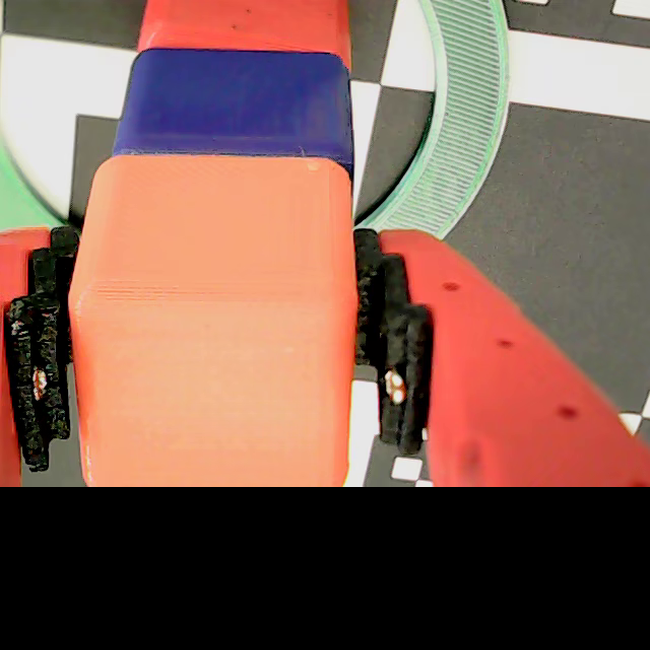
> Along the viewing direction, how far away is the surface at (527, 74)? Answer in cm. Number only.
7.6
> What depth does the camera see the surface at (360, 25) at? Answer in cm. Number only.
7.3
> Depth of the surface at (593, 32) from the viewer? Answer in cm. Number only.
7.4
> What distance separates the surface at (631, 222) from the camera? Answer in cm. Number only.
8.4
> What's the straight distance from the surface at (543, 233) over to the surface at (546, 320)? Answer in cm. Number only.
1.3
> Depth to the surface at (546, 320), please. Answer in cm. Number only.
8.9
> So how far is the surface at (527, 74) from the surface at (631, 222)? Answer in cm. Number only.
2.4
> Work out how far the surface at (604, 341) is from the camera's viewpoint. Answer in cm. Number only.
9.1
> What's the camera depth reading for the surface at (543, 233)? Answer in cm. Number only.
8.4
